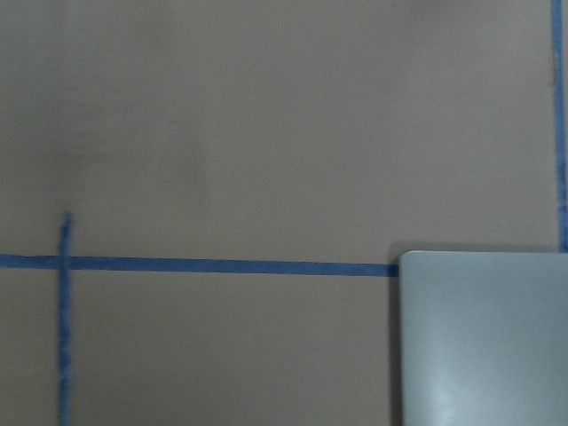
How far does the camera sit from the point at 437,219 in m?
0.337

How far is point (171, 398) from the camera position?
1.023 ft

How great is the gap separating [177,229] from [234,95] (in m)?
0.114

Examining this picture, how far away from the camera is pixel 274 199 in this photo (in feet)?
1.066

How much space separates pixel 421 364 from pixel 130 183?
0.264 meters

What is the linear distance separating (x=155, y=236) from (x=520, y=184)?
0.987ft

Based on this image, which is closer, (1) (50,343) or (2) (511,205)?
(1) (50,343)

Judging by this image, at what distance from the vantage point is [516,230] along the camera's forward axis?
344 mm

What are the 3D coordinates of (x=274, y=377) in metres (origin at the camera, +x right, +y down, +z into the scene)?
(-0.008, 0.126, 0.320)

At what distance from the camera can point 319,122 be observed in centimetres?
33.1

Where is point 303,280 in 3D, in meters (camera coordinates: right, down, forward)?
(0.015, 0.051, 0.324)

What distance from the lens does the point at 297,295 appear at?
0.324 meters

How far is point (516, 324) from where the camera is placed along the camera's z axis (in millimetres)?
332

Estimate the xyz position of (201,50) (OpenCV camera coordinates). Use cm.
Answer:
(-6.5, -12.9, 32.3)

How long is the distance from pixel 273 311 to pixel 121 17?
10.10 inches

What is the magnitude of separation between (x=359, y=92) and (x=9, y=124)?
270mm

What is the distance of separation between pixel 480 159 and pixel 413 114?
0.068 m

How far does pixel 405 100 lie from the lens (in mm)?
339

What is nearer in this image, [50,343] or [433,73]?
[50,343]

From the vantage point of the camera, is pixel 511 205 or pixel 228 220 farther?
pixel 511 205

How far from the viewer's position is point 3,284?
0.993 ft
